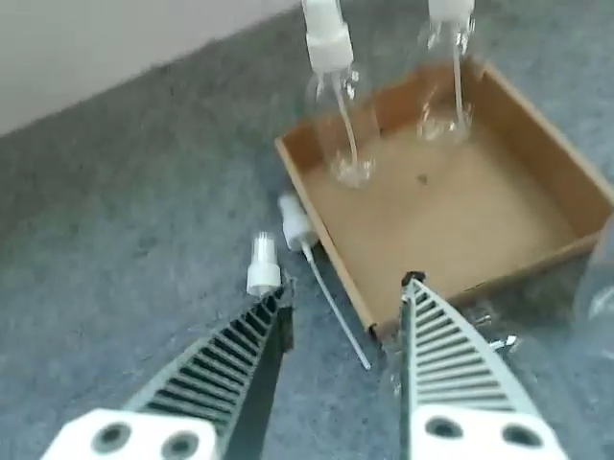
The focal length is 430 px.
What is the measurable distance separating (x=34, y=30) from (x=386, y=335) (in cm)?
38.6

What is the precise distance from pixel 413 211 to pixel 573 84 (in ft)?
0.501

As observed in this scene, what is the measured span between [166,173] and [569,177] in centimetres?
29.5

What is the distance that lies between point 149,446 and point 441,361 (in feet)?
0.197

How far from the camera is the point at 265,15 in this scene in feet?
1.412

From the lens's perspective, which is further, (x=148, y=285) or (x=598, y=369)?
(x=148, y=285)

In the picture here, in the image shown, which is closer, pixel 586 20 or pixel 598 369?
pixel 598 369

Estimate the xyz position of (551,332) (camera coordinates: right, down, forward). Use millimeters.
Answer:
(138, 58, 245)

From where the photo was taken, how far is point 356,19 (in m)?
0.400

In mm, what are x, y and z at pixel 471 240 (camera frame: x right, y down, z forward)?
(106, 7, 278)

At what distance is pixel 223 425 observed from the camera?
83 millimetres

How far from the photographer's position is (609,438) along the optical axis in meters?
0.217

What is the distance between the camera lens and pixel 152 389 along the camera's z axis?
0.087m

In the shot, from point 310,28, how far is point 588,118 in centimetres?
21.3

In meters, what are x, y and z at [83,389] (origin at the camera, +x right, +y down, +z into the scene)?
(-0.151, 0.109, 0.295)

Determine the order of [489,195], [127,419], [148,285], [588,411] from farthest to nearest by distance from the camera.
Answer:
[148,285]
[489,195]
[588,411]
[127,419]

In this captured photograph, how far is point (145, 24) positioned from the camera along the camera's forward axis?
401mm

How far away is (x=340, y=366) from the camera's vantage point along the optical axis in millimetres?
263

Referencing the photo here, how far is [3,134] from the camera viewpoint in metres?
0.440

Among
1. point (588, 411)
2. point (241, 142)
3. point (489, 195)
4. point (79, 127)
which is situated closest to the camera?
point (588, 411)

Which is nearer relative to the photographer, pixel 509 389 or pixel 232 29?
pixel 509 389

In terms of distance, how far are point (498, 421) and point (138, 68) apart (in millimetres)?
453

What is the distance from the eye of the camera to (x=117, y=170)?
38.2 cm
